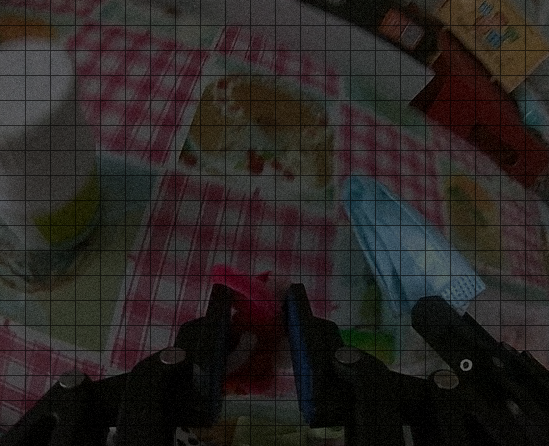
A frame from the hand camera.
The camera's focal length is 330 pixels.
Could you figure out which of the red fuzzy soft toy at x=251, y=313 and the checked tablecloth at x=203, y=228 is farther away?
The checked tablecloth
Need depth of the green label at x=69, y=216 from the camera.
12.5 cm
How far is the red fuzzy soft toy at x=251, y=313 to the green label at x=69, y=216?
9.0 cm
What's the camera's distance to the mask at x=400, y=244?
14.3 cm
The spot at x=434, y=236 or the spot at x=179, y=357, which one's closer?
The spot at x=179, y=357
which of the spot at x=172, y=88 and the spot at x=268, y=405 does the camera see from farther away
The spot at x=172, y=88
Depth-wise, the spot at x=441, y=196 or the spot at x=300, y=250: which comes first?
The spot at x=300, y=250
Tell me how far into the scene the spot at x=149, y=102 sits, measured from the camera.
21.1 cm
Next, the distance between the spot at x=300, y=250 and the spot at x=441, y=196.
17.9 cm
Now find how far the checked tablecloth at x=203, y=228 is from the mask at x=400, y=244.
11.3 cm
